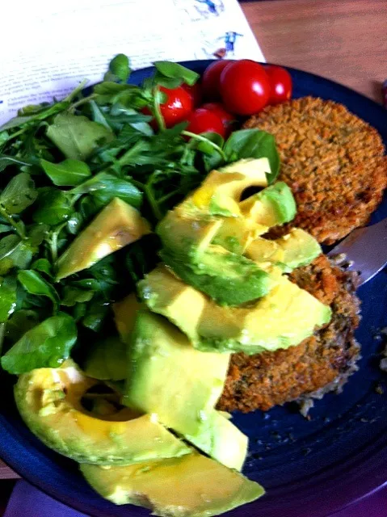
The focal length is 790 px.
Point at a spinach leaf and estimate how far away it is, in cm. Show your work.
Position in the image: (109, 190)
Opposite edges: (73, 188), (141, 195)
Apparent size = sqrt((141 - 73)^2 + (195 - 188)^2) = 68 px
Real size: about 3.3 cm
Distance = focal length * real size / apparent size = 790 * 3.3 / 68 = 38.3 cm
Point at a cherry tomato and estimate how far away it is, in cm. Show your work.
Position in the image: (245, 87)
Opposite edges: (241, 60), (248, 114)
Apparent size = sqrt((248 - 241)^2 + (114 - 60)^2) = 54 px
Real size: about 3.2 cm
Distance = focal length * real size / apparent size = 790 * 3.2 / 54 = 46.8 cm
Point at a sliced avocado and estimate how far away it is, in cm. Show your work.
Position in the image: (236, 321)
Opposite edges: (144, 300), (328, 321)
Apparent size = sqrt((328 - 144)^2 + (321 - 300)^2) = 185 px
Real size: about 8.0 cm
Distance = focal length * real size / apparent size = 790 * 8.0 / 185 = 34.2 cm
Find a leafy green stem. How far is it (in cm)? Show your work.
Position in the image: (205, 141)
Opposite edges: (184, 130), (226, 157)
Apparent size = sqrt((226 - 184)^2 + (157 - 130)^2) = 50 px
Real size: about 2.6 cm
Distance = focal length * real size / apparent size = 790 * 2.6 / 50 = 41.1 cm
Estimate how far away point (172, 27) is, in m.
0.570
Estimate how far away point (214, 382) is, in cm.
34.0
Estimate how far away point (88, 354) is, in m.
0.373
